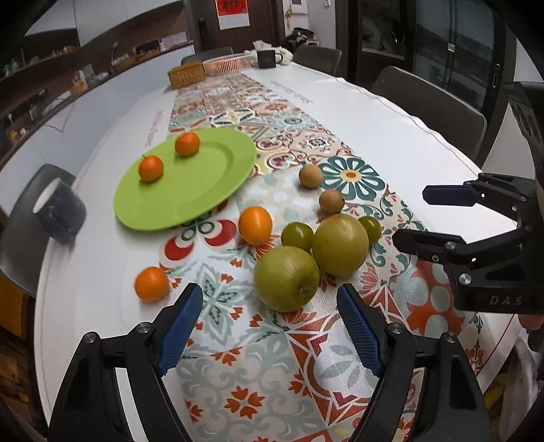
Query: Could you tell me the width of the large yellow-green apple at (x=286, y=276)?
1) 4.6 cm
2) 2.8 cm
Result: 1)
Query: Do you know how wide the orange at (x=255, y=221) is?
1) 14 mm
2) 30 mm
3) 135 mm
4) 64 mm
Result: 2)
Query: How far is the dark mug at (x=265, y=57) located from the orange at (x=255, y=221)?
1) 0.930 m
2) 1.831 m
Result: 1)
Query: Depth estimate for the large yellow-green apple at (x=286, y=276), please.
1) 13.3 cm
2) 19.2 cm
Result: 1)
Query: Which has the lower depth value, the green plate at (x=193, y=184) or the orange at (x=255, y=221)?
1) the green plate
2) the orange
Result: 2)
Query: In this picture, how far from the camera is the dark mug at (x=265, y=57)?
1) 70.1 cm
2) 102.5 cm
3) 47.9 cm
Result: 1)
